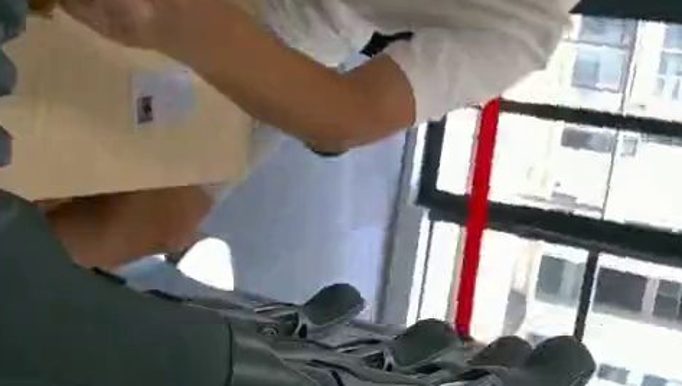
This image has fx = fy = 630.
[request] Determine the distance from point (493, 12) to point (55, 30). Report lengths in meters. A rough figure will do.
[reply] 0.42
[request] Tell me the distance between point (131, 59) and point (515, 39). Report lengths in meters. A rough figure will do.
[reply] 0.39
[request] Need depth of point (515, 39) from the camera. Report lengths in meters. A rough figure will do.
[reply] 0.67
